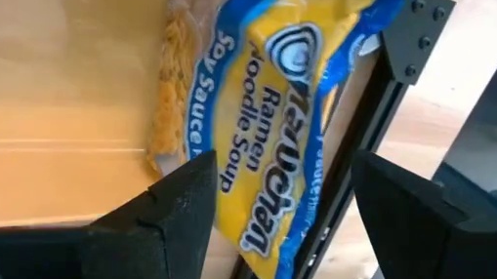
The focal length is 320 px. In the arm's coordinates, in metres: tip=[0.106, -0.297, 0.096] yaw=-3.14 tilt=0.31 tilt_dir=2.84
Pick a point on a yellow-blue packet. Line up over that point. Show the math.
Yellow-blue packet: at (276, 143)
Where the gripper would land: (288, 160)
Gap right in the picture ≈ -0.001 m
Gap up in the picture ≈ 0.002 m
Picture right, in the arm's axes = (cos(yaw), sin(yaw)) = (cos(-3.14), sin(-3.14)) = (-1.000, -0.002)
Picture up, in the arm's axes = (-sin(yaw), cos(yaw)) = (0.002, -1.000)
Move = gap right · picture right + gap up · picture up = -0.001 · (-1.000, -0.002) + 0.002 · (0.002, -1.000) = (0.001, -0.002) m
Target = tip + move = (0.106, -0.297) + (0.001, -0.002) = (0.107, -0.299) m
Length of the move = √(0.001² + (-0.002)²) = 0.002 m
Lined up already (within 0.02 m)? 0.002 < 0.02, so yes
